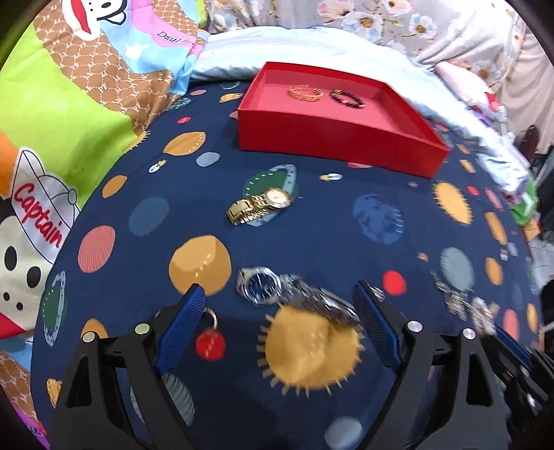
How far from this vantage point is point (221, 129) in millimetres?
239

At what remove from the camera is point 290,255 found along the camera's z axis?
15.1 centimetres

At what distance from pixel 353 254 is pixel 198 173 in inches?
6.22

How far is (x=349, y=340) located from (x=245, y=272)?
81mm

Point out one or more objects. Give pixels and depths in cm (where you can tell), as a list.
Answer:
- gold watch (260,206): 16.5 cm
- dark bead bracelet (347,98)
- red tray (332,135): 18.9 cm
- cartoon monkey blanket (62,114)
- small gold ring (213,316)
- gold bracelet (302,93)

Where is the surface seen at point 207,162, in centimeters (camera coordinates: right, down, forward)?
(-7.0, -6.3, 20.2)

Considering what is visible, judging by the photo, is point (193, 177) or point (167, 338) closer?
point (167, 338)

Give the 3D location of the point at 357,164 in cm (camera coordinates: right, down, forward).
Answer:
(8.7, -6.6, 21.4)

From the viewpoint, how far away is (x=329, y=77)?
1.054 ft

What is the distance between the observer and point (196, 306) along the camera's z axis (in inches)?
3.95

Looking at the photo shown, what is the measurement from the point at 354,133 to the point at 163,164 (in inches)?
7.80

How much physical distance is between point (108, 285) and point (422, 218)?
288 mm

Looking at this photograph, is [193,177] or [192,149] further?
[192,149]

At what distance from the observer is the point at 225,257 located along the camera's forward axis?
0.146m

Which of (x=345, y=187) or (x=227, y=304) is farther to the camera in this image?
(x=345, y=187)

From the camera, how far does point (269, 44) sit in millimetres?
465

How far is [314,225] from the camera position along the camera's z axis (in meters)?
0.167

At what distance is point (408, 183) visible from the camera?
8.14 inches
